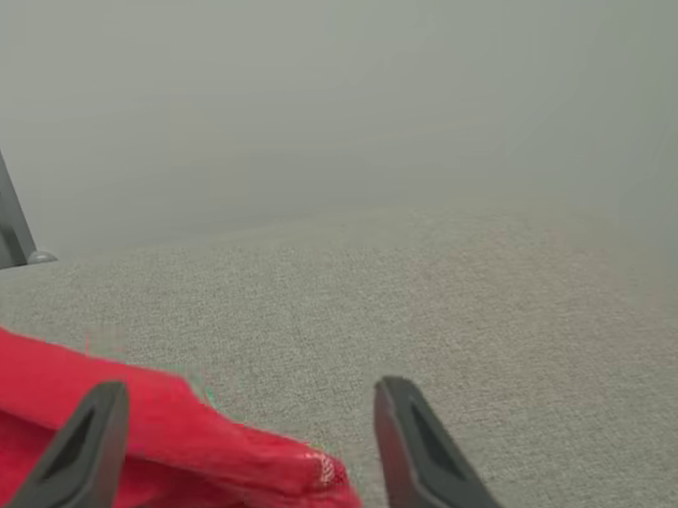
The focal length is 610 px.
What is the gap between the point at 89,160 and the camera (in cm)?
69.3

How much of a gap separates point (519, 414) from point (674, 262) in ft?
2.368

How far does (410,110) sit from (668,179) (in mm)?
349

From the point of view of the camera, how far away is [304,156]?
74.1 centimetres

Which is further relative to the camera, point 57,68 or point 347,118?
point 347,118

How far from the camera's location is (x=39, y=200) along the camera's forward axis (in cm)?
70.6

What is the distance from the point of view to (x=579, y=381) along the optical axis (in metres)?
0.308

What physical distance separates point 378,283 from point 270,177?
388 millimetres

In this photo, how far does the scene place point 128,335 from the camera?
339mm

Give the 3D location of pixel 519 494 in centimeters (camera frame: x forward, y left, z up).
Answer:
(24.5, -7.2, -9.6)

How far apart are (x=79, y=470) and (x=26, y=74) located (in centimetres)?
67.3

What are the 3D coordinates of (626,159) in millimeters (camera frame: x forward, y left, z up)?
(816, -341, 110)

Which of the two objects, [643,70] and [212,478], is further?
[643,70]

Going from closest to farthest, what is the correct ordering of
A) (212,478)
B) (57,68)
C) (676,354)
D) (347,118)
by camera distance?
(212,478) < (676,354) < (57,68) < (347,118)

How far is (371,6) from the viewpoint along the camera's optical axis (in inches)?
26.66

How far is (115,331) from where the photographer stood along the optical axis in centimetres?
34.5

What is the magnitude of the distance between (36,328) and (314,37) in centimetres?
45.4

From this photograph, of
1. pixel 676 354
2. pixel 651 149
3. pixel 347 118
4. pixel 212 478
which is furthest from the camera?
pixel 651 149

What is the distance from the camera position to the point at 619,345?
333 millimetres

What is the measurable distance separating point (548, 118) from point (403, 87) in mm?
177

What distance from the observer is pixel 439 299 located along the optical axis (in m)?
0.371

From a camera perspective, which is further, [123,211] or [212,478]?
[123,211]

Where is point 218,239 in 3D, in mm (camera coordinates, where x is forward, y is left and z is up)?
(467, 92, 11)
